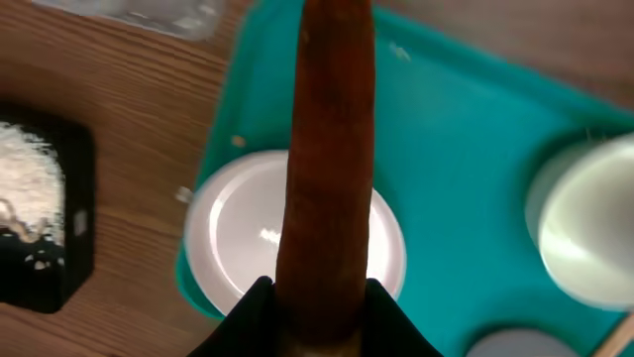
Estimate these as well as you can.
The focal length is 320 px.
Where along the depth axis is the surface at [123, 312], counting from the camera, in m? approximately 0.346 metres
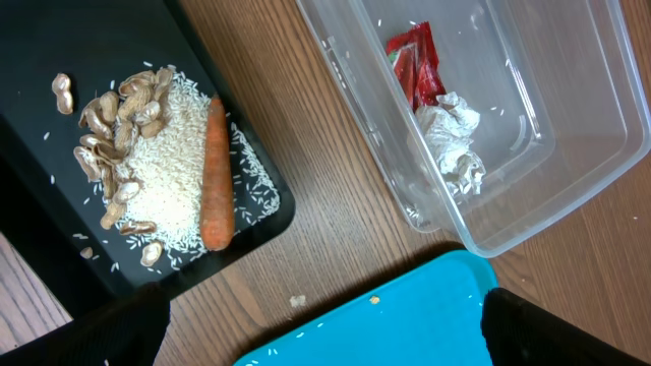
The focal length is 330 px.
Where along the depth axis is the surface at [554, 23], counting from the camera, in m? approximately 0.283 metres
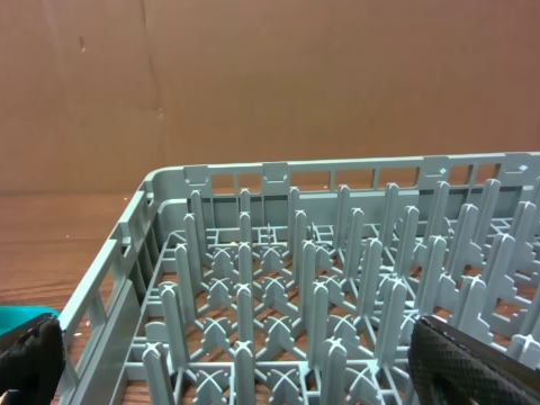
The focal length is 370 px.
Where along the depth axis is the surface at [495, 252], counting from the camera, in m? approximately 0.339 metres
